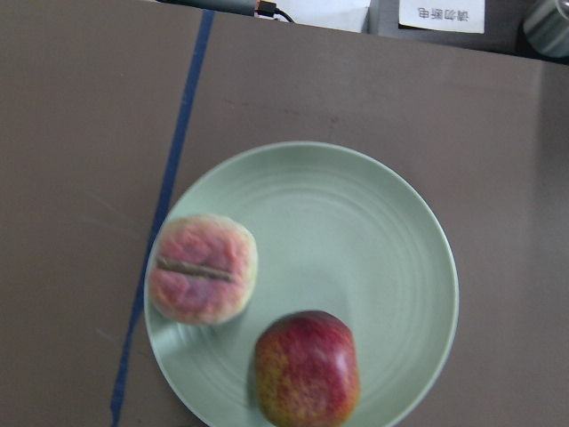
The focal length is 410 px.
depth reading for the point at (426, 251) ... 0.309 m
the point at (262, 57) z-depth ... 0.349 m
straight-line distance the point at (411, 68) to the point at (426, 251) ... 0.154 m
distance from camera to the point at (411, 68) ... 0.345 m
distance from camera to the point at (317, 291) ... 0.320 m
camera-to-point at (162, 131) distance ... 0.343 m
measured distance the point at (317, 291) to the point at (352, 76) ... 0.180 m
